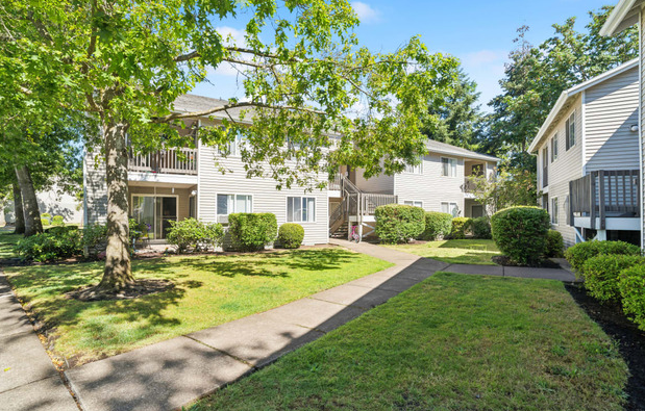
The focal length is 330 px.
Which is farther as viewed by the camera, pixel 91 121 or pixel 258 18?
pixel 91 121

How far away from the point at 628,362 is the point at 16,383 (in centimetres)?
627

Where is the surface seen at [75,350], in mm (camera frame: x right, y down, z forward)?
(-2971, 1741, 3943)

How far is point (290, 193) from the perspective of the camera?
16.9 metres

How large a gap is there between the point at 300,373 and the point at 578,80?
26.6 meters

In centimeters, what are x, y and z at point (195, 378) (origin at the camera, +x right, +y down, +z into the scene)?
(-126, 171, 326)

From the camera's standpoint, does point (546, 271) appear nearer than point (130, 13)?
No

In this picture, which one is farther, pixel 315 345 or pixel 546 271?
pixel 546 271

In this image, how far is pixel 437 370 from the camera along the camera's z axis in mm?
3411

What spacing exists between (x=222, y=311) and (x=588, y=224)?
34.1 feet

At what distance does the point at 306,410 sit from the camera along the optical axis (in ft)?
8.96

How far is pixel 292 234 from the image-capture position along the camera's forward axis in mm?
15721

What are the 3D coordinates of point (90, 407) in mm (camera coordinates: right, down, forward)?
(-1958, 1701, 2763)

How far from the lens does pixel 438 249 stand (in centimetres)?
1562

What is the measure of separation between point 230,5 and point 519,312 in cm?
630

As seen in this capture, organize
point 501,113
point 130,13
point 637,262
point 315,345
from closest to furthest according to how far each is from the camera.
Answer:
1. point 315,345
2. point 637,262
3. point 130,13
4. point 501,113

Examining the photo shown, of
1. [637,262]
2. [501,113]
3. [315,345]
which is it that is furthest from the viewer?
[501,113]

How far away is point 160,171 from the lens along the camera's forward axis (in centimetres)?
1345

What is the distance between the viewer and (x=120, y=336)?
437 centimetres

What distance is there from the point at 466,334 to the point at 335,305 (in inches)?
91.1

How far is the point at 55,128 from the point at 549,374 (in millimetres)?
21547

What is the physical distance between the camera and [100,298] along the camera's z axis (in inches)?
249

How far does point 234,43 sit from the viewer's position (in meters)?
8.15
